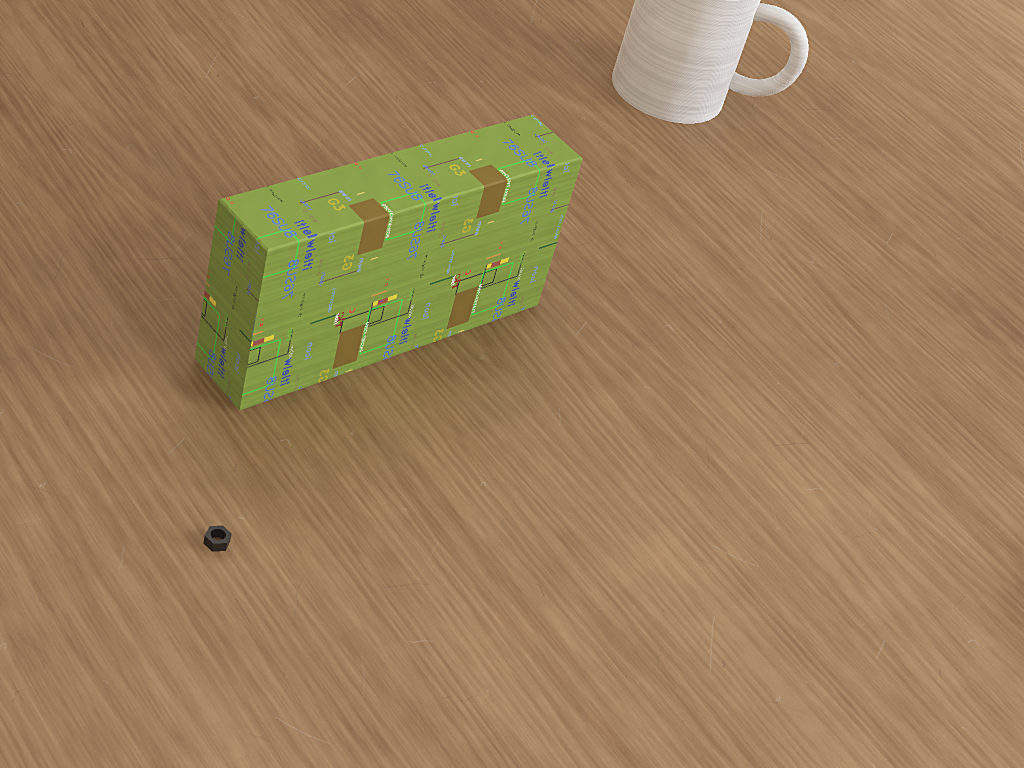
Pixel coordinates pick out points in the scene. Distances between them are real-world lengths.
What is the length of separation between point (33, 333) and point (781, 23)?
46.7 cm

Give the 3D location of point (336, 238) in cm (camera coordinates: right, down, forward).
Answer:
(-7.4, -6.1, 76.5)

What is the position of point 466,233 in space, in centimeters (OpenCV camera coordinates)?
(-2.1, -6.8, 82.3)

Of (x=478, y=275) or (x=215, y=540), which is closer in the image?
(x=215, y=540)

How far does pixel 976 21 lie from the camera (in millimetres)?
1244

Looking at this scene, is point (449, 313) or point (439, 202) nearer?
point (439, 202)

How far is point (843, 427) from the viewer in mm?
887

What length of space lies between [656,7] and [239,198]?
352 mm

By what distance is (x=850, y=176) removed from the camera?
1.059 m

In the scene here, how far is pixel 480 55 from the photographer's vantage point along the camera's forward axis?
1066 mm

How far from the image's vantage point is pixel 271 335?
0.779 metres

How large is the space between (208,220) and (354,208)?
145 millimetres

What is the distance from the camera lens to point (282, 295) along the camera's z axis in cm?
76.7

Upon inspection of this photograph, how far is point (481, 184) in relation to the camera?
0.809 m

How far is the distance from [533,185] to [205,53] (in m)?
0.262

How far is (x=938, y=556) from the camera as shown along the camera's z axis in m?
0.834

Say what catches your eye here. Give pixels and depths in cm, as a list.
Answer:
- nut (219, 534): 74.2 cm
- mug (697, 56): 103.0 cm

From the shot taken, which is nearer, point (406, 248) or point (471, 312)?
point (406, 248)
